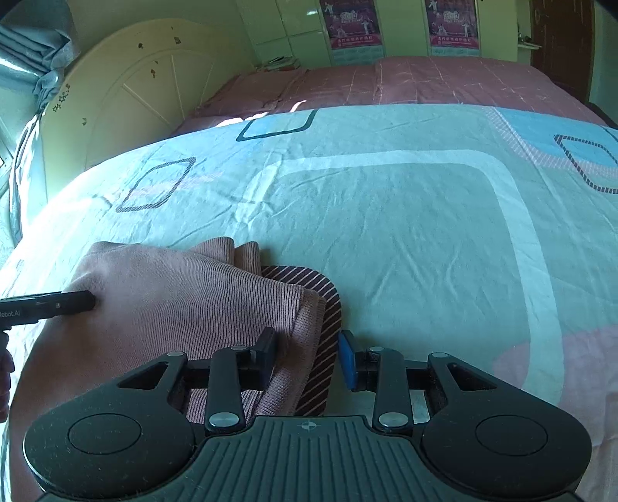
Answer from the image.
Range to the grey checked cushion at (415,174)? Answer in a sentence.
I can't spot any grey checked cushion.
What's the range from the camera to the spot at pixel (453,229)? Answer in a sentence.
I'd say 18.6 cm.
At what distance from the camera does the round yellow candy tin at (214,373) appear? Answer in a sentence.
I don't see a round yellow candy tin.
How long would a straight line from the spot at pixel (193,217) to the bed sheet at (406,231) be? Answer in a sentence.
They're about 20.0 cm apart.
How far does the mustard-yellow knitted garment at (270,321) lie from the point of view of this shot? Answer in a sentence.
I can't find the mustard-yellow knitted garment in this picture.
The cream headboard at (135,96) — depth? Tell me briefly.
Roughly 88.0 cm.
